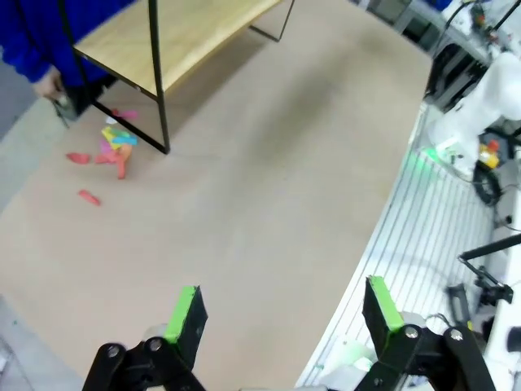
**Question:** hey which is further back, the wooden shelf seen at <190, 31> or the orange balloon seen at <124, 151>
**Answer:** Between the wooden shelf seen at <190, 31> and the orange balloon seen at <124, 151>, the object deeper in the scene is the orange balloon.

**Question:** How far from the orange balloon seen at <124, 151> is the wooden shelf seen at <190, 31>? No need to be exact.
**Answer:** A string stretched from the wooden shelf seen at <190, 31> to the orange balloon seen at <124, 151> would measure 9 inches.

